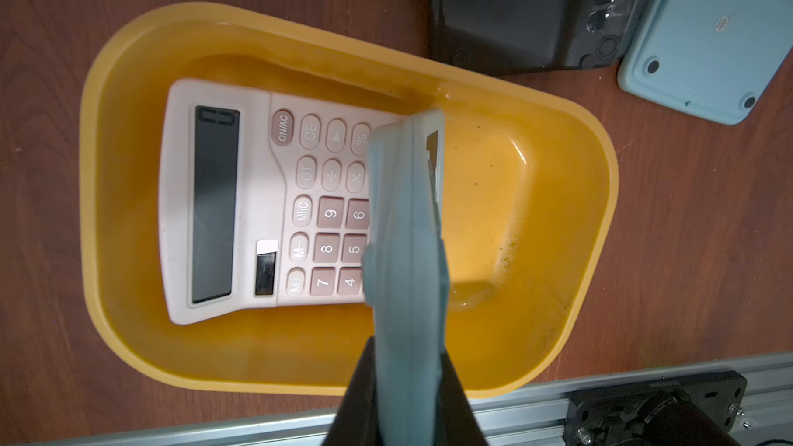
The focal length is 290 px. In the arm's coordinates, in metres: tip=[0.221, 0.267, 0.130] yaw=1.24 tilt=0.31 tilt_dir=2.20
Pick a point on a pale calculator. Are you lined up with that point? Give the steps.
Pale calculator: at (263, 206)
Where the gripper would land: (376, 223)
Gap right in the picture ~ -0.065 m
Gap up in the picture ~ 0.023 m
Picture right, in the arm's axes = (cos(yaw), sin(yaw)) = (cos(1.24), sin(1.24)) = (0.325, 0.946)
Picture up, in the arm's axes = (-sin(yaw), cos(yaw)) = (-0.946, 0.325)
Move = gap right * picture right + gap up * picture up = -0.065 * (0.325, 0.946) + 0.023 * (-0.946, 0.325) = (-0.043, -0.054) m
Target = tip + move = (0.221, 0.267) + (-0.043, -0.054) = (0.178, 0.213) m
Length of the move = sqrt((-0.043)**2 + (-0.054)**2) = 0.069 m
Lined up (within 0.02 m)? 0.069 >= 0.02, so no
